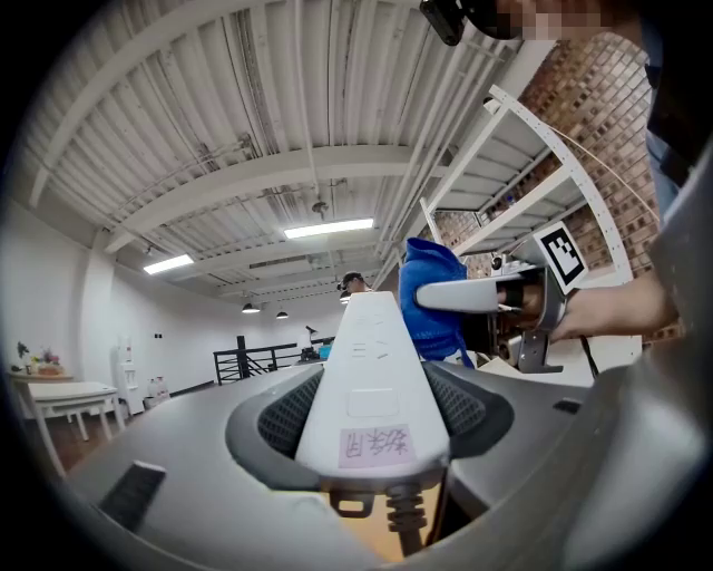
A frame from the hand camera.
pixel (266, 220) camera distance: 91.0 in
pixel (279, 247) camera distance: 113.6 in
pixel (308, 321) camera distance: 170.6 in
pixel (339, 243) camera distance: 121.1 in
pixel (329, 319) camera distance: 173.4 in
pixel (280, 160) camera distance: 53.7 in
